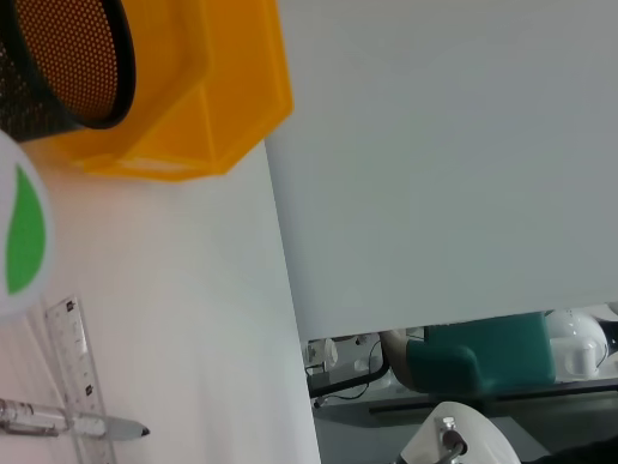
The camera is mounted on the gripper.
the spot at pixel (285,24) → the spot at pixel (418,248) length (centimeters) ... 29
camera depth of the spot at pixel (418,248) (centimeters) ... 81
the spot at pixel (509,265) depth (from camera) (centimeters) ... 78
